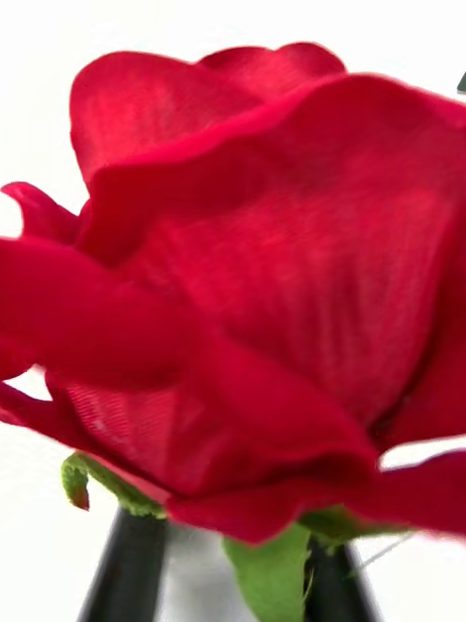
**So how far away from us is the point at (410, 67) in this picture?**
About 10.0 centimetres.

**Estimate depth: the point at (94, 523).**
About 10.3 centimetres.

**Measure the point at (410, 67) to the point at (15, 137), straight line.**
About 10.5 centimetres.

**From where this photo was taken, how far away is the point at (433, 571)?**
About 10.7 centimetres.

**The point at (65, 555) and the point at (433, 571): distance?**
About 10.1 centimetres.

